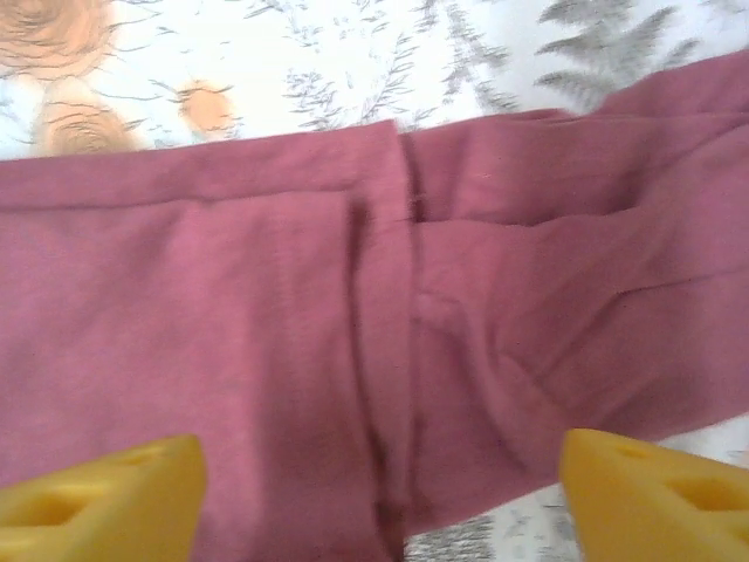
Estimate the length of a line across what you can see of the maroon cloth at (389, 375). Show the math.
Real span ≈ 14.8 cm
Edges: (353, 129), (413, 530)
Span in the image = sqrt((413 - 353)^2 + (530 - 129)^2) = 405 px
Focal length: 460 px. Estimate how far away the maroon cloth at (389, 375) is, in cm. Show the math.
Depth = focal length * real span / span in the image = 460 * 14.8 / 405 = 16.8 cm
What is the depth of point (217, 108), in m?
0.151
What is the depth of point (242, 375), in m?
0.144
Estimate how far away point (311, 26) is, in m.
0.158
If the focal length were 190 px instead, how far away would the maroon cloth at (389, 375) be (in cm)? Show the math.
Depth = focal length * real span / span in the image = 190 * 14.8 / 405 = 6.9 cm
